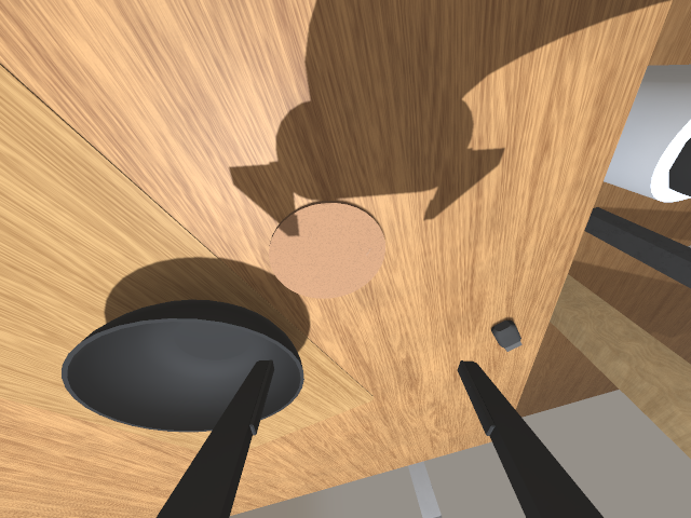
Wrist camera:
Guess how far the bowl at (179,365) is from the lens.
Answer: 9.6 inches
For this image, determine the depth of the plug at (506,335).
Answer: 11.6 inches
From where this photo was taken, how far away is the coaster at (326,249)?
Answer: 7.7 inches
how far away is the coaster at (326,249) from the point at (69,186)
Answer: 6.2 inches
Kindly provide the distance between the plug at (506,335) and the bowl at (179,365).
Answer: 14.1 inches
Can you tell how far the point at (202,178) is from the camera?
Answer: 6.0 inches
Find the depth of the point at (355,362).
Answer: 12.0 inches
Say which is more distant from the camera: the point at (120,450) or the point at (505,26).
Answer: the point at (120,450)
